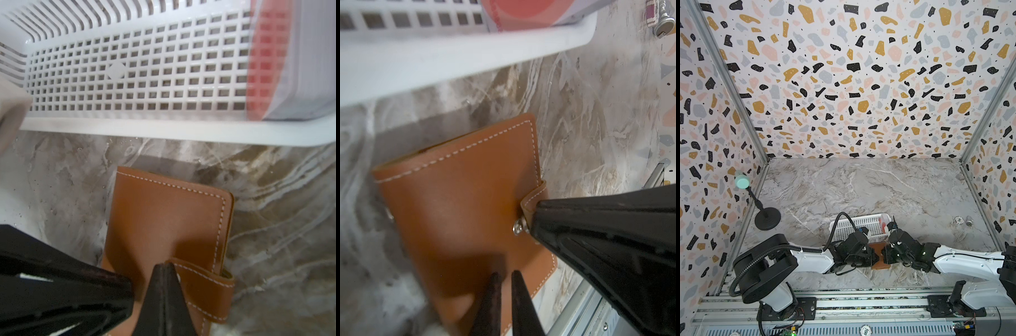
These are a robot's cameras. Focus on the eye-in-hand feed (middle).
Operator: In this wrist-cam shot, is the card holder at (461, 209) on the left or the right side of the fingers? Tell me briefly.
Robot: Left, I think.
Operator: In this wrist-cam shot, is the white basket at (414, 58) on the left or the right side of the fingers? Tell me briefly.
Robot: Left, I think.
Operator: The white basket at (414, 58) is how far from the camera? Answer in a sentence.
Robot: It's 0.039 meters away.
